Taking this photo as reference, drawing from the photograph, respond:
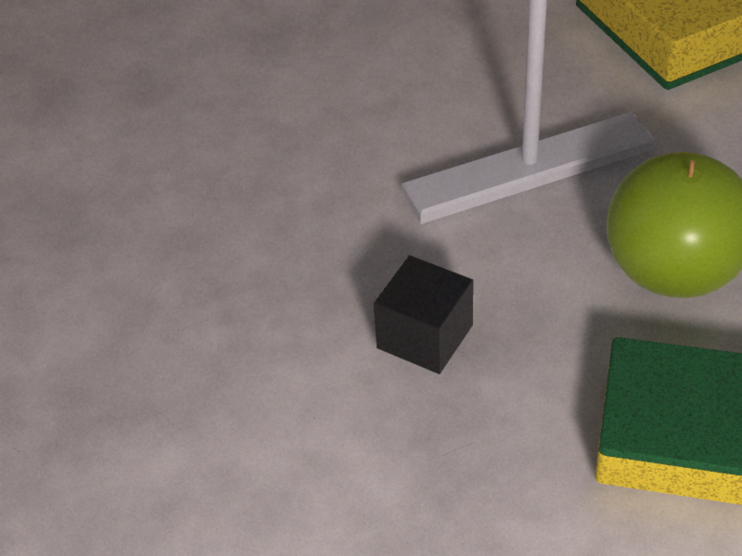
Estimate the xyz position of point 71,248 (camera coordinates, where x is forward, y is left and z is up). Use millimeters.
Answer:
(809, 182, 18)

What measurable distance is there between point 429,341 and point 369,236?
0.371 feet

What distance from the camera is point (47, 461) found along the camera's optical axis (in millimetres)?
705

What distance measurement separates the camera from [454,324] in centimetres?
72.2

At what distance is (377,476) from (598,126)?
0.946 ft

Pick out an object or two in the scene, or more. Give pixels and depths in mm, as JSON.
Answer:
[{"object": "cube", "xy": [424, 313], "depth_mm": 708}]

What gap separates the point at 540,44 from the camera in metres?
0.753

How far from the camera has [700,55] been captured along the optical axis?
869mm

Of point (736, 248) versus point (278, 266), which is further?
point (278, 266)

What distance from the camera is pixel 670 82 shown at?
876mm

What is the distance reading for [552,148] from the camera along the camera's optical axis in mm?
830

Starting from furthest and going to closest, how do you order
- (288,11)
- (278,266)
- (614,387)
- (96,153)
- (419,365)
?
1. (288,11)
2. (96,153)
3. (278,266)
4. (419,365)
5. (614,387)

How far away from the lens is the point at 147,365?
745 mm

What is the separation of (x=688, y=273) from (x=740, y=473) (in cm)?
12.0

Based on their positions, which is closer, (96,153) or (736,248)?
(736,248)

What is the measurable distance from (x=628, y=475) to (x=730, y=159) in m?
0.259

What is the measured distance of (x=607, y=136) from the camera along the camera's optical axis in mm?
834

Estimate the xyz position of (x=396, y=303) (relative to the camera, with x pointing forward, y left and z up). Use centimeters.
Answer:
(71.4, -1.4, -1.4)
